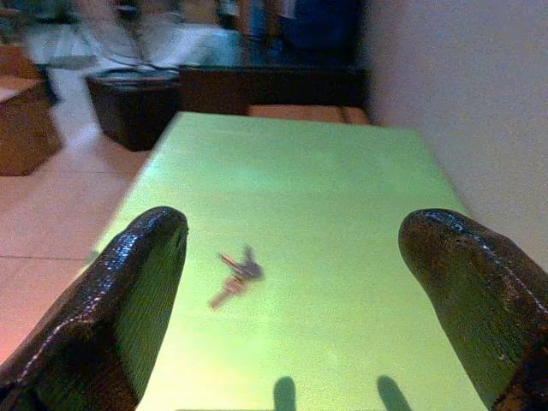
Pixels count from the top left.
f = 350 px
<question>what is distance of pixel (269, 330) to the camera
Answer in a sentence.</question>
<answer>Pixel (269, 330) has a depth from the camera of 28.3 cm.</answer>
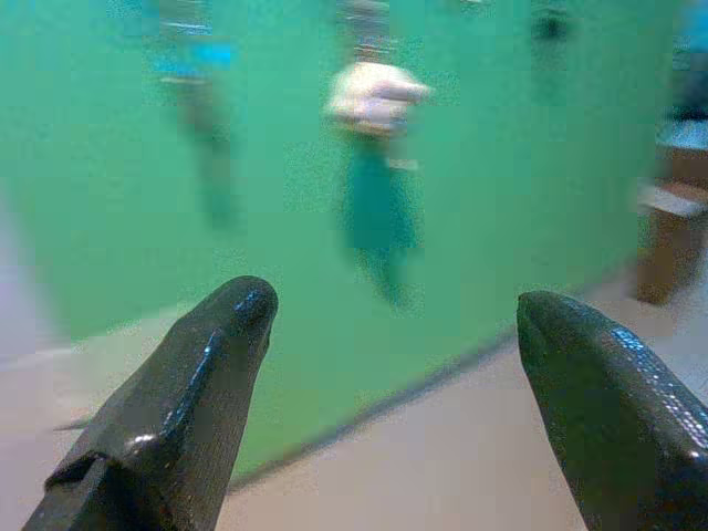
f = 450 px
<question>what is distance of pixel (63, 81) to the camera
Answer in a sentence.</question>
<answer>Pixel (63, 81) has a depth from the camera of 17.1 cm.</answer>
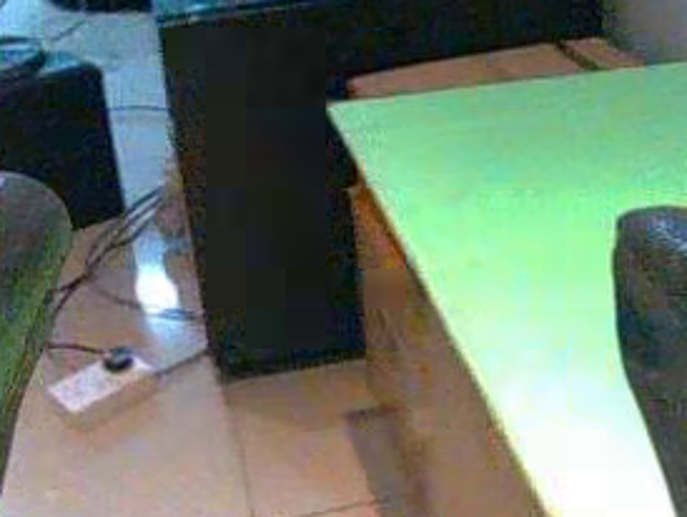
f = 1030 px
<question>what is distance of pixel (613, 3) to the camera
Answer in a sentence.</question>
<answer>Pixel (613, 3) has a depth from the camera of 111.9 cm.</answer>
